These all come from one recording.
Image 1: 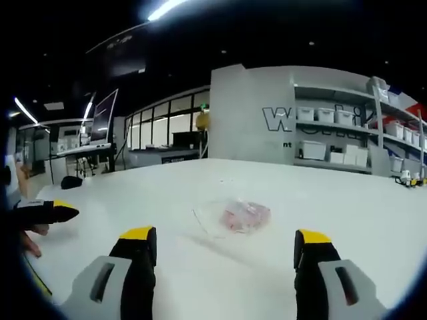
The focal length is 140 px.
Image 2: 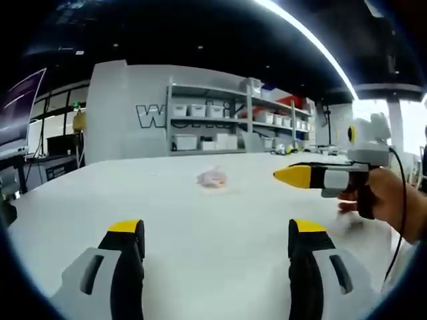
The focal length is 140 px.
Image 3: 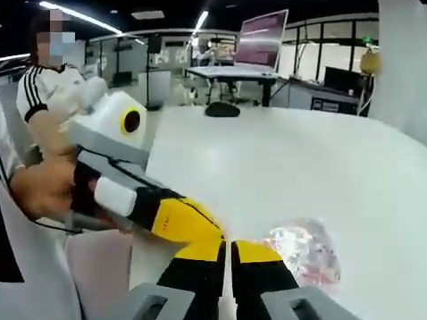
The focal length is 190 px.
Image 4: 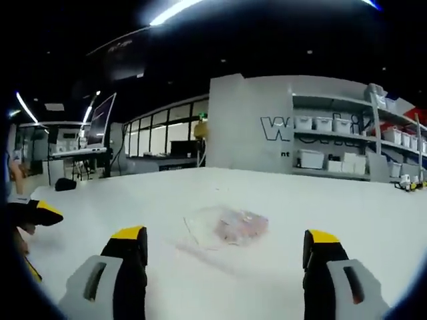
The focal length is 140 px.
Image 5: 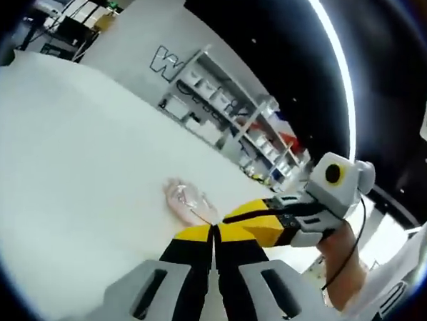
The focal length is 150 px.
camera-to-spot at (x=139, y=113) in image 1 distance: 16.9 feet
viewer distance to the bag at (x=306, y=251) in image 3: 0.5 feet
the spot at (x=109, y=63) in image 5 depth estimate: 6.0 feet
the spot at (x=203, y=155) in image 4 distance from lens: 9.8 feet
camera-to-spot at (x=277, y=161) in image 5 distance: 13.8 feet
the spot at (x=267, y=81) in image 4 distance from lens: 8.6 feet
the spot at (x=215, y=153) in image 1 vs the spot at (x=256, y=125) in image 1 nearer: The spot at (x=256, y=125) in image 1
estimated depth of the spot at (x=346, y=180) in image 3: 0.8 feet
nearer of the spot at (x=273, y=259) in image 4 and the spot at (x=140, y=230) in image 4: The spot at (x=140, y=230) in image 4
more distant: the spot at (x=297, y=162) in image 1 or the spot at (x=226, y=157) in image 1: The spot at (x=226, y=157) in image 1
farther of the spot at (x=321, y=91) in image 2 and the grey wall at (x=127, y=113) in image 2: The spot at (x=321, y=91) in image 2
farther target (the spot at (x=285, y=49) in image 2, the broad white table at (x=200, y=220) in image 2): The spot at (x=285, y=49) in image 2
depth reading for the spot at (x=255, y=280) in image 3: 0.2 feet
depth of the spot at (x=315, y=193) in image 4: 1.4 feet
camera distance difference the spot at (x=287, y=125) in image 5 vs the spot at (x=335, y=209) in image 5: 15.1 feet
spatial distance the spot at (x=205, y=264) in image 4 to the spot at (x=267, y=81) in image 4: 11.0 feet
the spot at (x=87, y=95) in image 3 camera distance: 0.5 feet
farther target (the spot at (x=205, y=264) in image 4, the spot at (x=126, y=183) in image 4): The spot at (x=126, y=183) in image 4
